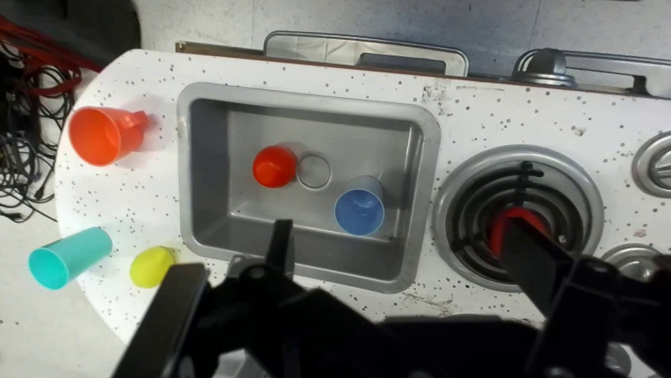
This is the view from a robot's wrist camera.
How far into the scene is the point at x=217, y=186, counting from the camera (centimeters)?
41.9 cm
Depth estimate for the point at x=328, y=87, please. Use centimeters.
33.4 cm
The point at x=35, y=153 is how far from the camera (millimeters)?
1030 mm
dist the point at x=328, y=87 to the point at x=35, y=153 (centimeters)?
105.7 cm
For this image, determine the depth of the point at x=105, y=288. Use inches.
17.7 in
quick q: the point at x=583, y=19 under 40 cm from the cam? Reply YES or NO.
NO
